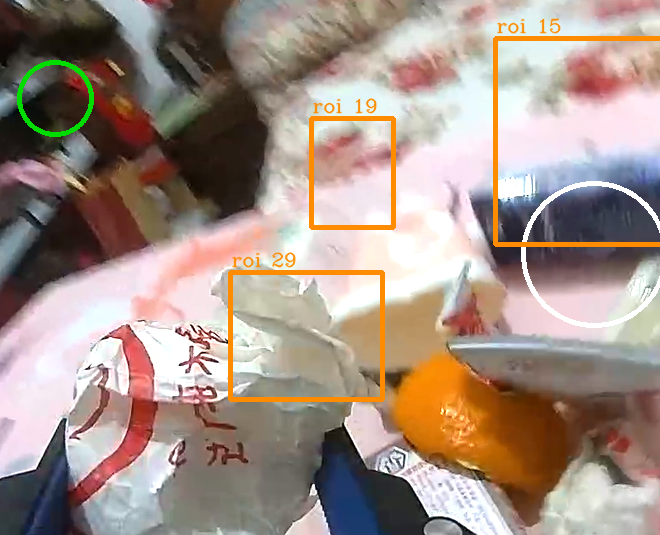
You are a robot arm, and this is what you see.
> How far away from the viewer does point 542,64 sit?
0.688 m
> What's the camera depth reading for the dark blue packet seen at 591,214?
0.240 m
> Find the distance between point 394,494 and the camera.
0.088 m
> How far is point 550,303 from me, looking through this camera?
0.259 m
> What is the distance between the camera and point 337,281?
0.283 m
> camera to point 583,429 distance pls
0.174 m
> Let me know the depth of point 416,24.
1.211 m
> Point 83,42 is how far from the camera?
1.852 m
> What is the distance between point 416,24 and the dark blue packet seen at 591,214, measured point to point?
1.134 m
